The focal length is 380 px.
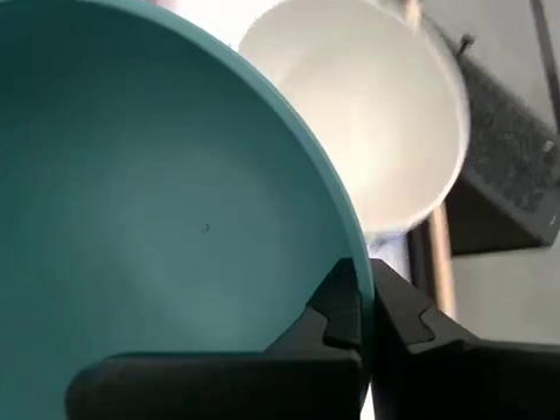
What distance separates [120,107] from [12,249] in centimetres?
6.6

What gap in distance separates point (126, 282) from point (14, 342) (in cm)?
4.1

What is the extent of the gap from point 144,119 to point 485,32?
165.8cm

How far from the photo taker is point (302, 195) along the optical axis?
0.371ft

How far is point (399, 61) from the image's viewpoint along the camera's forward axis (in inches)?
9.95

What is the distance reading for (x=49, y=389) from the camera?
0.464 feet

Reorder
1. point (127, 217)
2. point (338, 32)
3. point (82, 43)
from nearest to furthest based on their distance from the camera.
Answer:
point (82, 43) → point (127, 217) → point (338, 32)

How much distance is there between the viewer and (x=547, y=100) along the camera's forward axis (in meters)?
1.386

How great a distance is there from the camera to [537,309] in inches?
47.09

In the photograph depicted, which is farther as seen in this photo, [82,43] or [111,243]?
[111,243]

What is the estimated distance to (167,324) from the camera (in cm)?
14.7

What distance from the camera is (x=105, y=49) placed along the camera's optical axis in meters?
0.107

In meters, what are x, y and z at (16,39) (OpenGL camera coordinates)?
(-0.068, 0.045, -0.105)

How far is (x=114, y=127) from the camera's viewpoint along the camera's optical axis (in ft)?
0.419

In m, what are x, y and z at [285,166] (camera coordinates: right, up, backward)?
(0.002, 0.013, -0.112)

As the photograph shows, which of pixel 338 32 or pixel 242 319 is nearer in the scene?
pixel 242 319

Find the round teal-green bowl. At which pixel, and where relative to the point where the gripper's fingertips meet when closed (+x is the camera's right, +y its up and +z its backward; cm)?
(139, 198), offset (-7.0, 2.3, -3.2)

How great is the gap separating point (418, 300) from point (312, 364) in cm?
4.8
